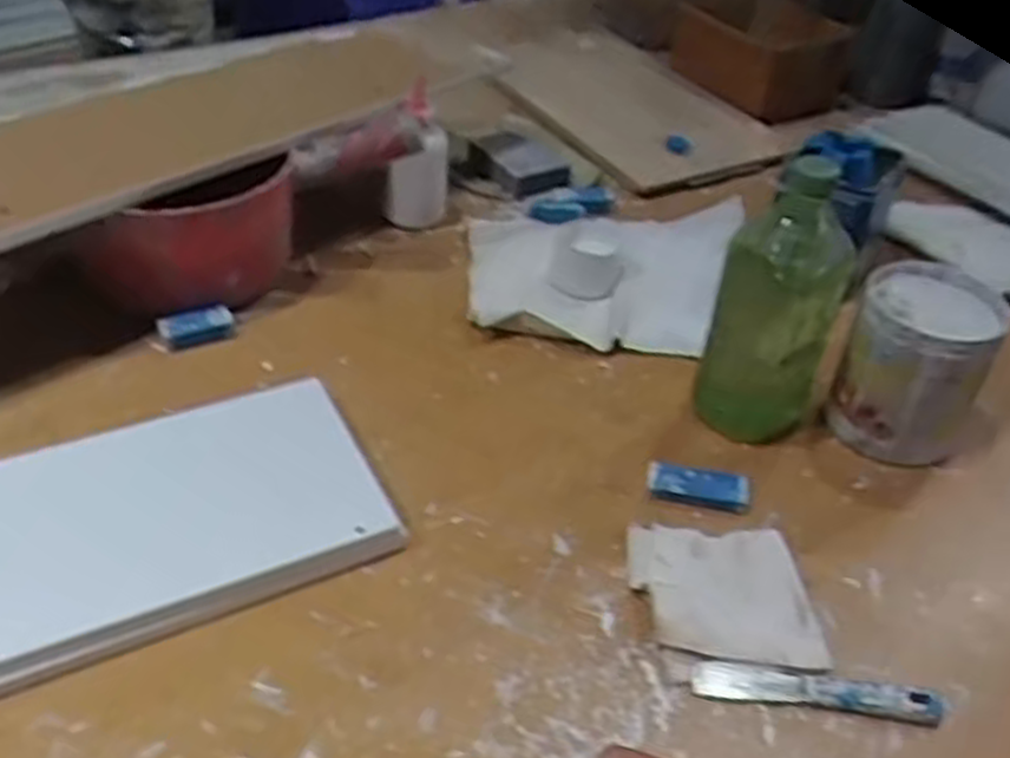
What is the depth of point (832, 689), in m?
0.539
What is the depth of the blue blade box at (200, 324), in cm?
75.1
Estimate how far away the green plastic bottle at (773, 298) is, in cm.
68.1
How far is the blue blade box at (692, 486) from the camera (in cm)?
66.2
